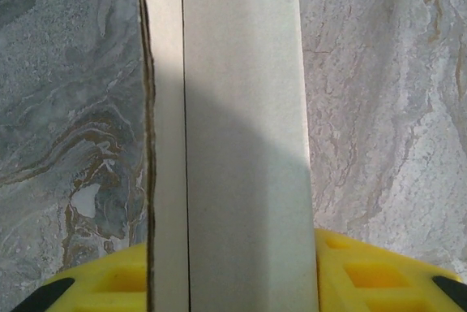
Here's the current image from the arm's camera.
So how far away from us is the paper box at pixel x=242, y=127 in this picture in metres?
0.071 metres
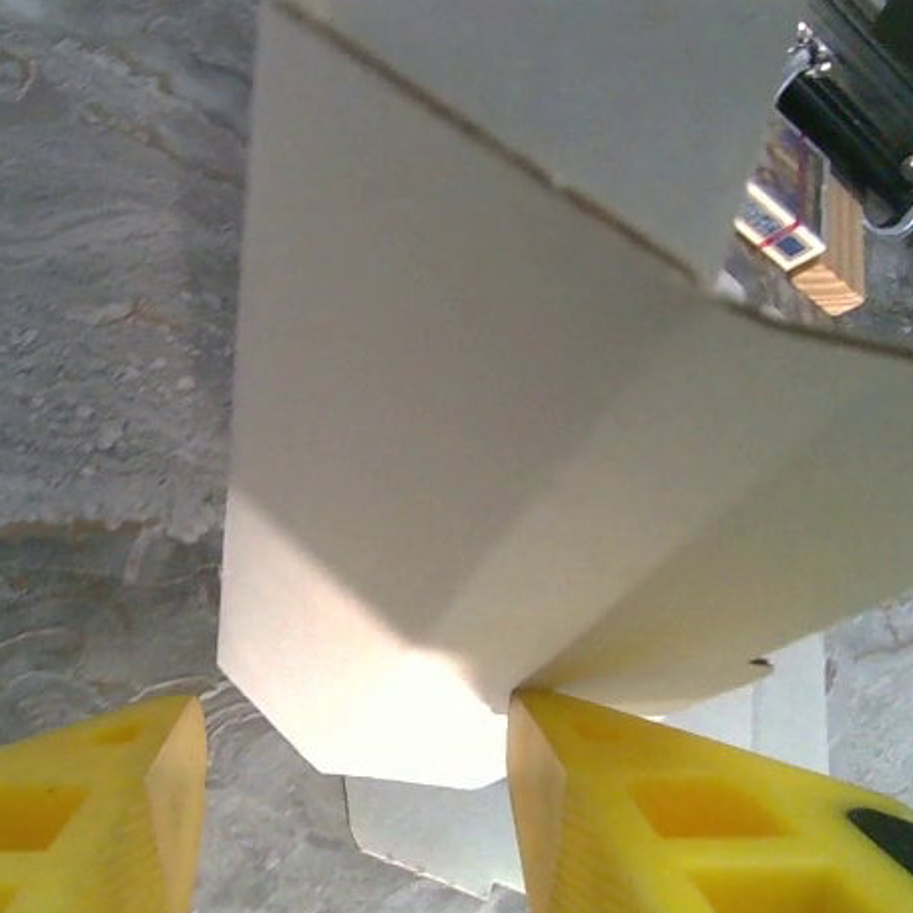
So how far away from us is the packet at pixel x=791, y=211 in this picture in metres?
0.313 metres
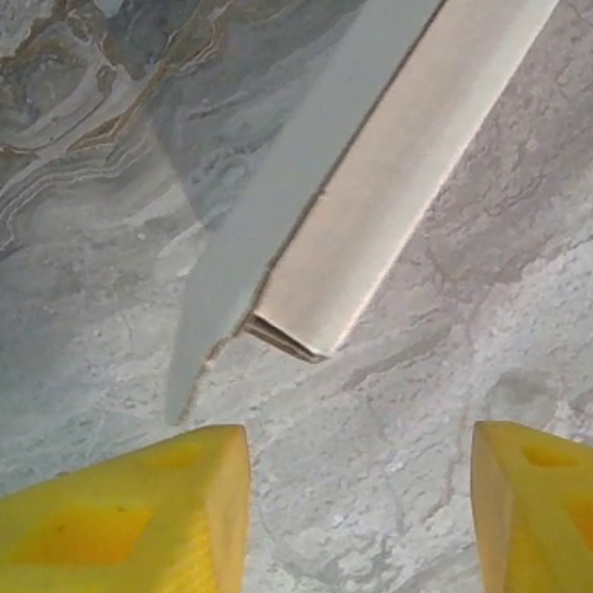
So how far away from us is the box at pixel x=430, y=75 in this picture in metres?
0.123 metres
